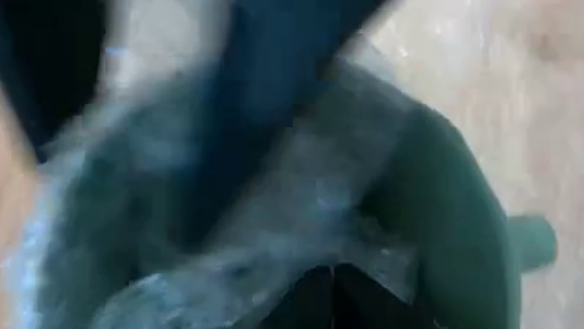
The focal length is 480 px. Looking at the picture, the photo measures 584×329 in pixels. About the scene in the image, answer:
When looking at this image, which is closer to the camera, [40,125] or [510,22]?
[40,125]

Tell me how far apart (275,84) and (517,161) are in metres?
0.171

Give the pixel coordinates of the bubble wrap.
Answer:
[262, 299]

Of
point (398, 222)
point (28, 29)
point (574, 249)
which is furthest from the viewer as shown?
point (574, 249)

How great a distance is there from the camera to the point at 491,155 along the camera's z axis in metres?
0.210

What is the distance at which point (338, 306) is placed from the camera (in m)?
0.084

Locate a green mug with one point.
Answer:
(460,239)

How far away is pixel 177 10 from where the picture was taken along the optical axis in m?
0.213

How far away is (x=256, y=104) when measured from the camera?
0.078 metres

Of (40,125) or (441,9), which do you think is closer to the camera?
(40,125)

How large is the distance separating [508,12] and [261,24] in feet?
0.700

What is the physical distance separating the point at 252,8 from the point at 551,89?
0.205 meters

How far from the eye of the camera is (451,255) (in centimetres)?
10.8

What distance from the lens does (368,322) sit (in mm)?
73

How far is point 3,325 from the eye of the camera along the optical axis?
160 mm

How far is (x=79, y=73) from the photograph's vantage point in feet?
0.309

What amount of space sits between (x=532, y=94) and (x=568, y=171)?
0.131ft

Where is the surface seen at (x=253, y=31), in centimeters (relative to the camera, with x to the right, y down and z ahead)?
(-0.5, -1.9, 7.0)

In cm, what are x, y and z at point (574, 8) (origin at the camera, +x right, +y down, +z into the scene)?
(14.5, -8.0, 24.9)
